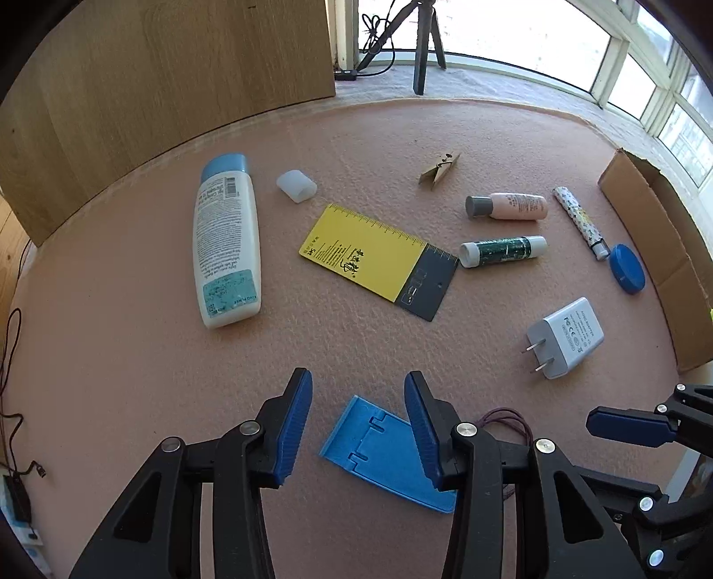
Q1. How long would a straight line from the spot at (340,134) to the spot at (430,189) be? Report lengths in centimetres. A rough figure will do.
A1. About 11 centimetres.

Q2. How long would a straight line from the spot at (534,309) to the spot at (219,238) be? Report lengths in centimetres. A rough figure will do.
A2. About 21 centimetres.

Q3. How long would a straight line from the spot at (499,350) to the spot at (226,193) be? Report lengths in centimetres. A rough figure will do.
A3. About 20 centimetres.

Q4. I want to know how far the spot at (219,238) is from the camera. Report lengths in centimetres. A rough figure will do.
A4. 15 centimetres.

Q5. Would the spot at (499,350) be farther from the viewpoint than the spot at (340,134)?
A5. no

